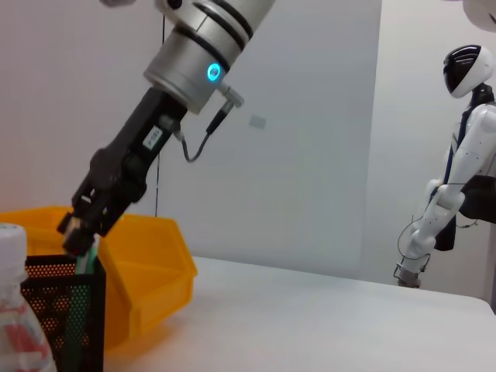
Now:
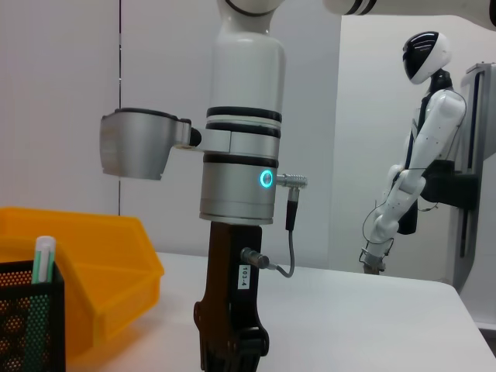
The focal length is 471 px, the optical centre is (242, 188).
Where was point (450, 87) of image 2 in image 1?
[492, 102]
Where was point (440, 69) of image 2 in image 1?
[482, 83]
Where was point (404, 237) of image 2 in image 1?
[441, 254]
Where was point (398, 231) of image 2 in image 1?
[435, 247]
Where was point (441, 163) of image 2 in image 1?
[481, 179]
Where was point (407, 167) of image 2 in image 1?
[445, 182]
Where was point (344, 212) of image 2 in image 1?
[379, 226]
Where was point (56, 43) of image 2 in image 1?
[104, 53]
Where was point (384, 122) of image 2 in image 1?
[422, 136]
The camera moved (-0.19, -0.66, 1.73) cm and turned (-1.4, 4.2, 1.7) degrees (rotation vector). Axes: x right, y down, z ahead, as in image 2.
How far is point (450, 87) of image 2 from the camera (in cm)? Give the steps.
In image 1: (492, 102)
Lens distortion: small
With the camera's turn undone = (492, 102) rotated by (1.4, -4.2, -1.7) degrees = (448, 87)
Parallax in x = 448 - 450 = -2 px, too small to triangulate
Estimated depth ≈ 193.6 cm
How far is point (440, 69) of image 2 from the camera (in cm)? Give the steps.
In image 1: (482, 83)
Lens distortion: small
With the camera's turn undone = (482, 83) rotated by (1.4, -4.2, -1.7) degrees = (438, 68)
Parallax in x = 438 - 440 = -2 px, too small to triangulate
Estimated depth ≈ 196.1 cm
